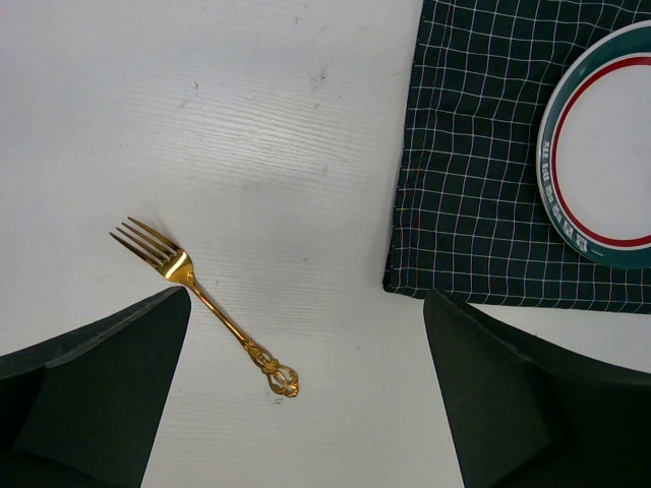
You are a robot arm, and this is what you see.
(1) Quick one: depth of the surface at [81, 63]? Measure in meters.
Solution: About 0.286 meters from the camera.
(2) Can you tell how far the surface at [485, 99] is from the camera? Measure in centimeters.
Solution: The camera is 31.5 centimeters from the surface at [485, 99].
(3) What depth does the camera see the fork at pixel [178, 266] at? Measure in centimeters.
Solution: Approximately 31.8 centimeters.
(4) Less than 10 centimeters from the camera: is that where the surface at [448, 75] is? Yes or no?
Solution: no
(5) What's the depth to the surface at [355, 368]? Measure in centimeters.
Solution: Approximately 35.3 centimeters.
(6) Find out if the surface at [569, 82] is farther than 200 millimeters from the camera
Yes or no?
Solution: yes
